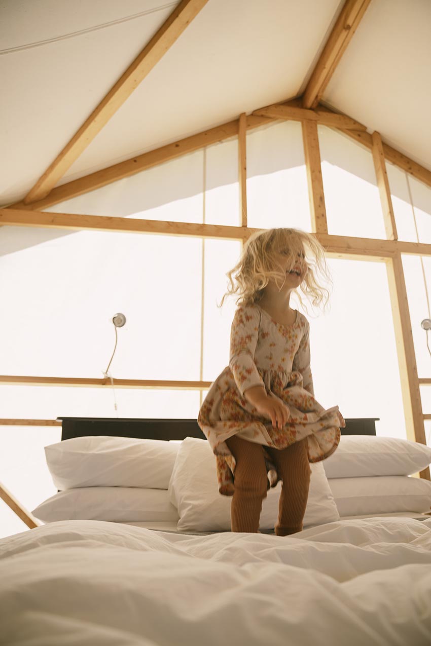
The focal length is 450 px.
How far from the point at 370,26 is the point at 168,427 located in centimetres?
322

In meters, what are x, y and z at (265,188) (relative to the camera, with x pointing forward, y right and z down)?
(3.89, 0.44, -1.18)

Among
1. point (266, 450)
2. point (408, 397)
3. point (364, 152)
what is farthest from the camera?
point (364, 152)

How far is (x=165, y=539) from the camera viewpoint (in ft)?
2.92

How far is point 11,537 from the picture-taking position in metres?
0.69

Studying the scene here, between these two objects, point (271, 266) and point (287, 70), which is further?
point (287, 70)

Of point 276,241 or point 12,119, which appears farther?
point 12,119

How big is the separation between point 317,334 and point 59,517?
2.50 meters

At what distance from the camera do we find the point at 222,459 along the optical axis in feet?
4.35

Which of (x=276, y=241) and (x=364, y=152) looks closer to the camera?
(x=276, y=241)

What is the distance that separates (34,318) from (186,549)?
9.20 feet

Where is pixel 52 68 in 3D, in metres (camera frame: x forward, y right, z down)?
(2.41, -0.88, -1.38)

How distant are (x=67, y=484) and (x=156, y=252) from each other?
2.18 metres

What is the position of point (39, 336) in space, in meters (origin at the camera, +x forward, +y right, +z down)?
(3.21, -1.27, 0.09)

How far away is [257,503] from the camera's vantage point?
3.92 ft

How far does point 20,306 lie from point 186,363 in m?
1.27

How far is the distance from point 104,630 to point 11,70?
2.61 m

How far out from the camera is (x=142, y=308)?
3.37 m

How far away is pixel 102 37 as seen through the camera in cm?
243

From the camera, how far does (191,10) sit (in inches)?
100

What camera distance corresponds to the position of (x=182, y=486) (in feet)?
5.16

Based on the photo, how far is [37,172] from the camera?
3232 mm

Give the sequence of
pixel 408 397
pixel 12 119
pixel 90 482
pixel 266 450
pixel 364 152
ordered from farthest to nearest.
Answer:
pixel 364 152, pixel 408 397, pixel 12 119, pixel 90 482, pixel 266 450
